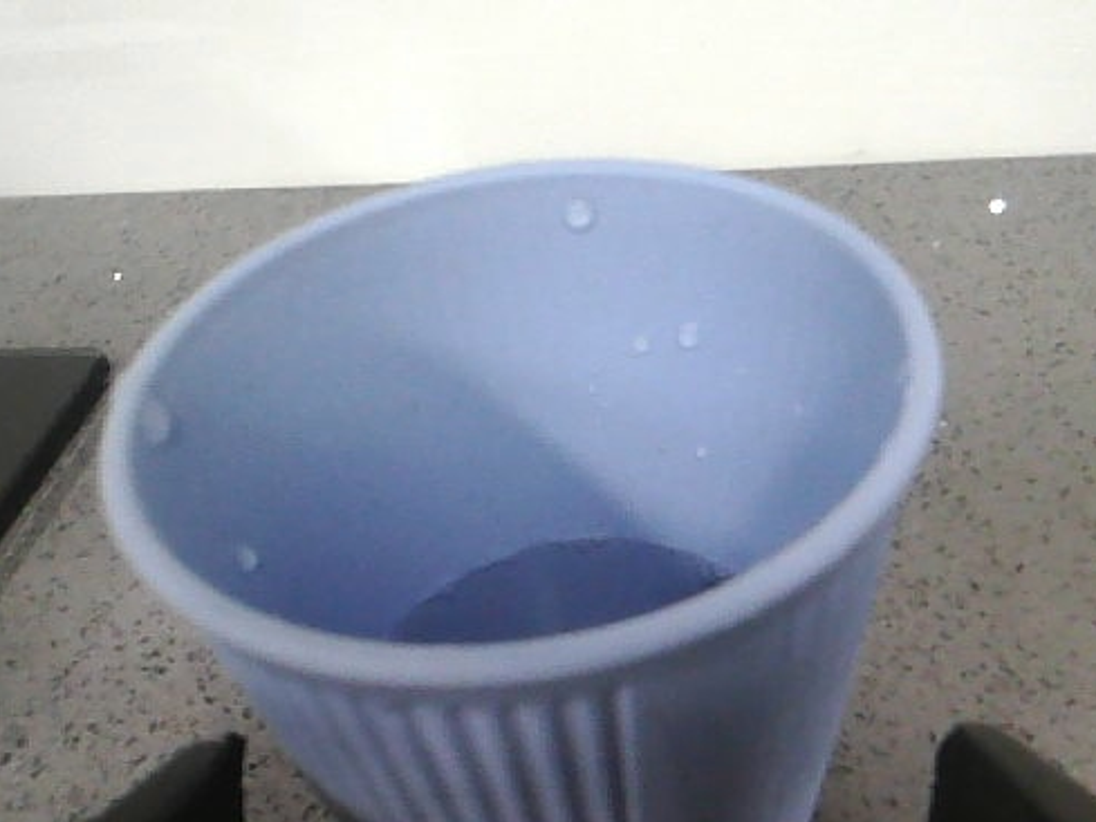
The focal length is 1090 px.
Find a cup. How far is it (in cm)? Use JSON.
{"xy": [581, 359], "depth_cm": 15.2}
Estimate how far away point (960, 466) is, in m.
0.247
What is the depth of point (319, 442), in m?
0.137
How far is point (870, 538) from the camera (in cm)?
9.2
